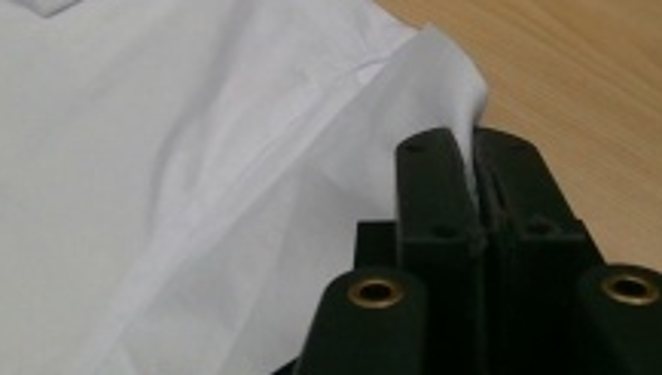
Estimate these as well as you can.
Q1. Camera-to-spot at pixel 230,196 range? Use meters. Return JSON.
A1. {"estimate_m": 0.242}

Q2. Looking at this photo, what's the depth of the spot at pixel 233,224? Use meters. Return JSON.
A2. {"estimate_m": 0.235}

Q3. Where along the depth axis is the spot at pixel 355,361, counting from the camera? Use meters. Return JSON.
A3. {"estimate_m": 0.062}

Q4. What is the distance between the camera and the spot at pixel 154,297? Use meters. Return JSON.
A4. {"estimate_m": 0.224}

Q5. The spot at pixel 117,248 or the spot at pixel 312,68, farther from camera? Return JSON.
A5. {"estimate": "spot at pixel 312,68"}

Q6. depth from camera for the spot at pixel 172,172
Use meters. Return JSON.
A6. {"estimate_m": 0.248}

